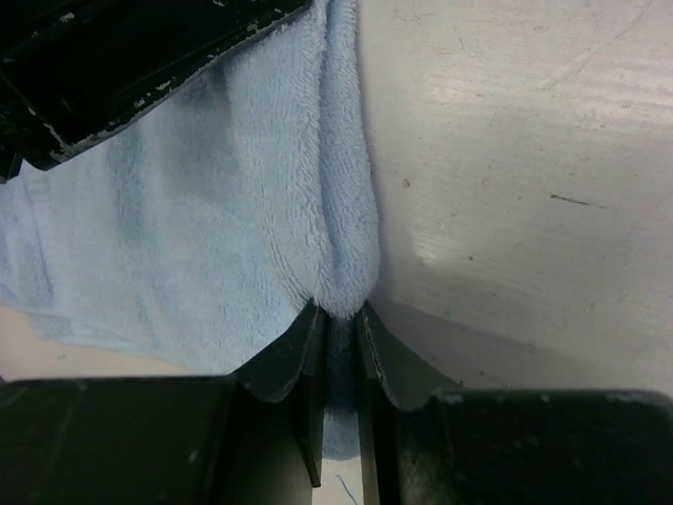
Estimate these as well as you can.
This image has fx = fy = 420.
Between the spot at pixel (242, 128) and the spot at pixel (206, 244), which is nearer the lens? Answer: The spot at pixel (242, 128)
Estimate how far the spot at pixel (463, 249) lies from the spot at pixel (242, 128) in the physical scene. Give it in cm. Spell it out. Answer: Nine centimetres
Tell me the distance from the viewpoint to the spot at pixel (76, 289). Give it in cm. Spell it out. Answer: Twenty-six centimetres
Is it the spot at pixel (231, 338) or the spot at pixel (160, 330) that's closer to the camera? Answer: The spot at pixel (231, 338)
